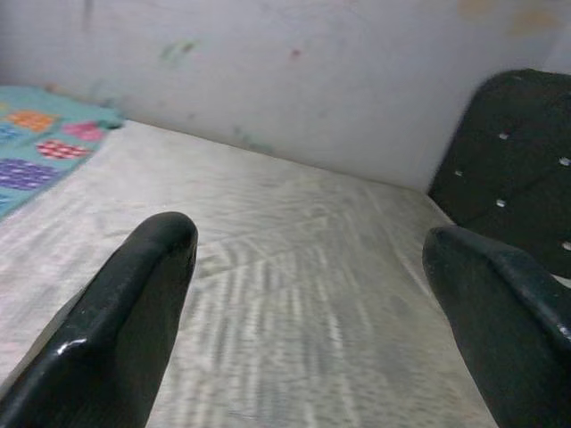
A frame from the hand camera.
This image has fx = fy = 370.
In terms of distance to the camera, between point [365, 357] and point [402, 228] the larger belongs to point [402, 228].
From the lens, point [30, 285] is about 54.9 centimetres away.
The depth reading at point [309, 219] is 100.9 centimetres.
